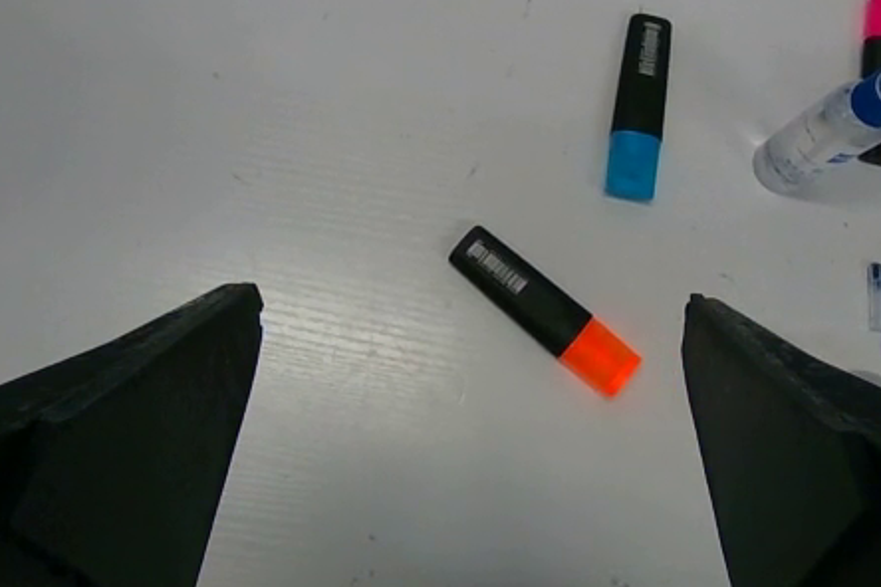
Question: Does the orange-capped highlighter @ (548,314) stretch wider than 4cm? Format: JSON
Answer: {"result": false}

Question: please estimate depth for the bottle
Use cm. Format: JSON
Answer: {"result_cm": 33.9}

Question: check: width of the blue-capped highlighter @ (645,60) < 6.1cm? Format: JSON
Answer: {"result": true}

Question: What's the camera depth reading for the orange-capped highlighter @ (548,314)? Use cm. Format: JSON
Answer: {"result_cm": 37.4}

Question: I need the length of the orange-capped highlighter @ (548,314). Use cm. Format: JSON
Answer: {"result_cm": 10.3}

